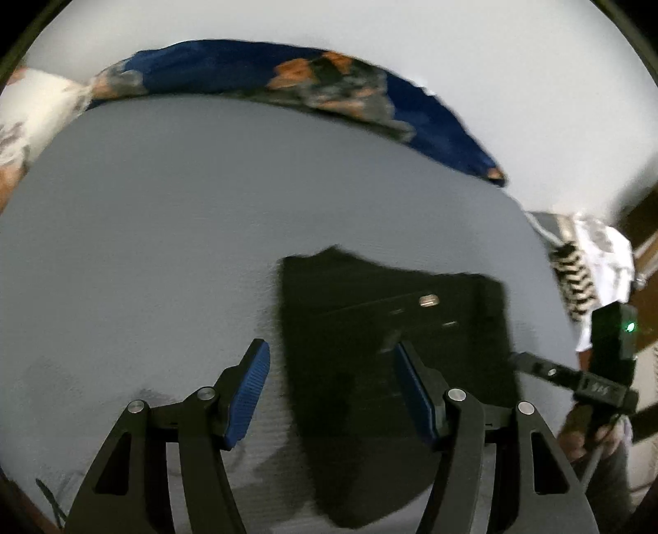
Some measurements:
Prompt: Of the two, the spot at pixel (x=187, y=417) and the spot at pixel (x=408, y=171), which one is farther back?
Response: spot at pixel (x=408, y=171)

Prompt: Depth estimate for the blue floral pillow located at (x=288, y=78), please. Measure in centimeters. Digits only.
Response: 32.3

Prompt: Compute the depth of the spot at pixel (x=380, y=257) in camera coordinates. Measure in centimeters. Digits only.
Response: 28.6

